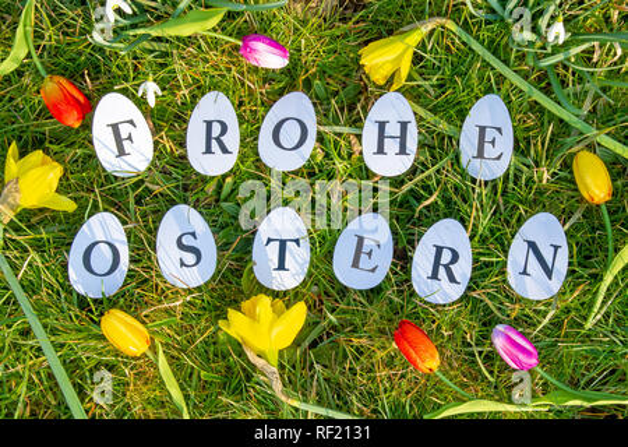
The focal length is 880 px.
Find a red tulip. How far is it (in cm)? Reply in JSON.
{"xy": [64, 101], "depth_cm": 75.4}
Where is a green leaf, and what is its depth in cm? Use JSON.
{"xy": [479, 408], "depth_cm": 75.6}
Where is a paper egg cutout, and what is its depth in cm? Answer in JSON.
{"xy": [539, 257], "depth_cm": 76.8}
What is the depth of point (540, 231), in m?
0.769
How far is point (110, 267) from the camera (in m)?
0.771
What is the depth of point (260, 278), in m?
0.764
